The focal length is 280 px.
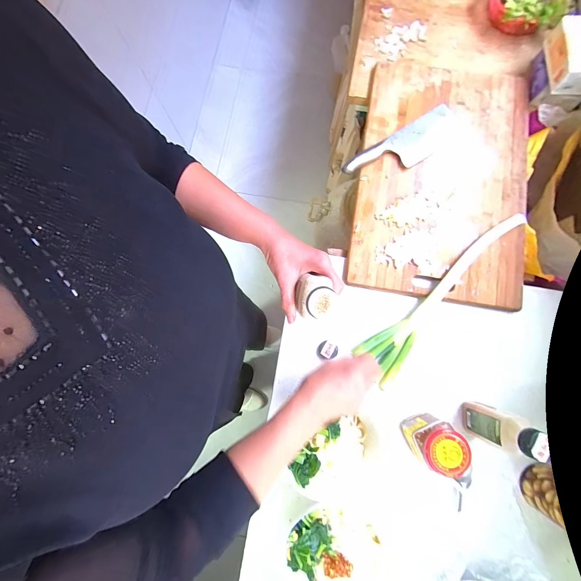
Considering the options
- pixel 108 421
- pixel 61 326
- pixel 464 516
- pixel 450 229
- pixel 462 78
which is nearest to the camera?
pixel 61 326

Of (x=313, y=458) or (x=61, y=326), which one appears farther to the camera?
(x=313, y=458)

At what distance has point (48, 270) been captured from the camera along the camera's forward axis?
0.500 feet

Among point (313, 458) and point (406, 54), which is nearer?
point (313, 458)

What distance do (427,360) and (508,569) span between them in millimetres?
331

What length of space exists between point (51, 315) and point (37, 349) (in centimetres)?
1.9

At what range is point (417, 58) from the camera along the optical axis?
2.408ft

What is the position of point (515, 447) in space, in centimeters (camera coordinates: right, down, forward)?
(35.9, 25.2, 44.3)

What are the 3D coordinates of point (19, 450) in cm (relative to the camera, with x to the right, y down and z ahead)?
(-13.7, 8.1, 14.0)

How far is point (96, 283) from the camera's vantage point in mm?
175

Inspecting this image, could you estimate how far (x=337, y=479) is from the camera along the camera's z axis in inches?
18.56

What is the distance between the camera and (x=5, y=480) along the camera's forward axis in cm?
13.7

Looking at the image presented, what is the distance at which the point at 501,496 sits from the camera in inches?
18.86

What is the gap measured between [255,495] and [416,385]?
399 millimetres

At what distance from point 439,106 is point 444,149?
12.2 cm

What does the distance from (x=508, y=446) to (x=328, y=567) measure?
1.138 ft

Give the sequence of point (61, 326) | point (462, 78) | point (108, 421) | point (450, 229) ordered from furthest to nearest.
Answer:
point (462, 78), point (450, 229), point (108, 421), point (61, 326)

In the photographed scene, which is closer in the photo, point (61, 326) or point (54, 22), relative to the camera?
point (61, 326)

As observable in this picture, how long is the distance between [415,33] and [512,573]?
115.3 cm

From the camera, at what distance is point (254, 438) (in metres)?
0.35

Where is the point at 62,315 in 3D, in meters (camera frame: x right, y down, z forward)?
(-0.129, 0.014, 0.156)

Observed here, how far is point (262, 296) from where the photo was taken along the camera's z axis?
1.39m

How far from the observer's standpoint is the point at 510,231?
0.60 meters
